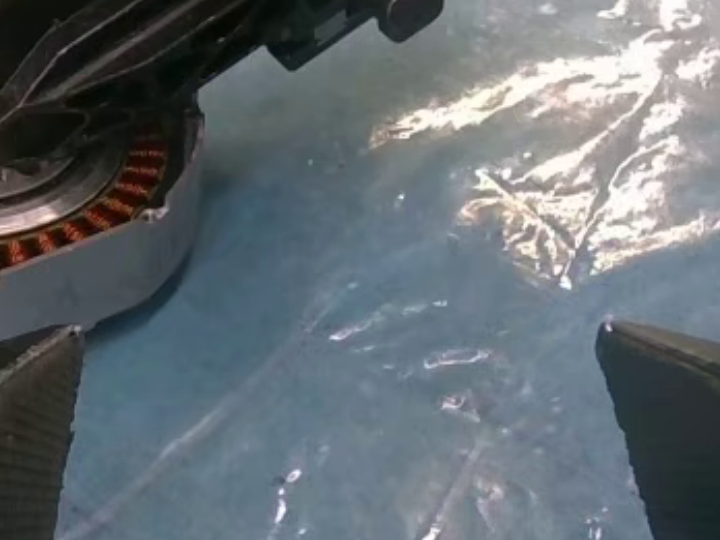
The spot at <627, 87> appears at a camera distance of 0.278 m.
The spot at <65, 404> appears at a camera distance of 0.092 m.
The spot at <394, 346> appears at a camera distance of 0.187 m.
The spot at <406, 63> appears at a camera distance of 0.269 m.
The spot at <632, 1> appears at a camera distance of 0.323 m.
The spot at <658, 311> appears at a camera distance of 0.210 m.
